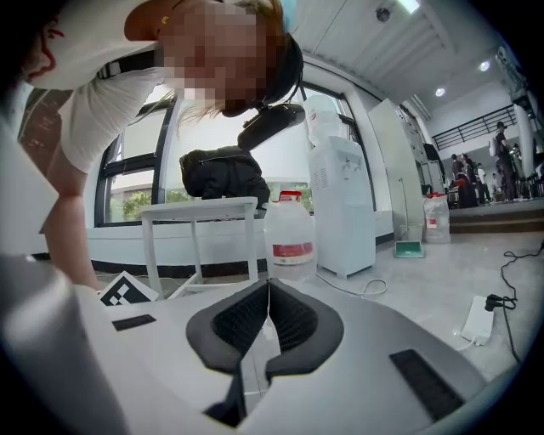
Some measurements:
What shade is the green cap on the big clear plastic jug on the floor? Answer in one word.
Red

Roughly how much farther back than the spot at (365,182) is the spot at (181,154), in centimetres? Leave out the unit.
40.9

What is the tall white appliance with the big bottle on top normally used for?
It is used for dispensing drinking water.

When you look at this picture and think about how far things are from the camera, which would you say is nearer, the spot at (382,272) or the spot at (361,142)?
spot at (382,272)

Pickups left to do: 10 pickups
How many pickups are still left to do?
10 pickups

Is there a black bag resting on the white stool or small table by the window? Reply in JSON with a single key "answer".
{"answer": "yes"}

Which of these two is further from the camera: the dispenser near (344,205), the spot at (320,186)?
spot at (320,186)

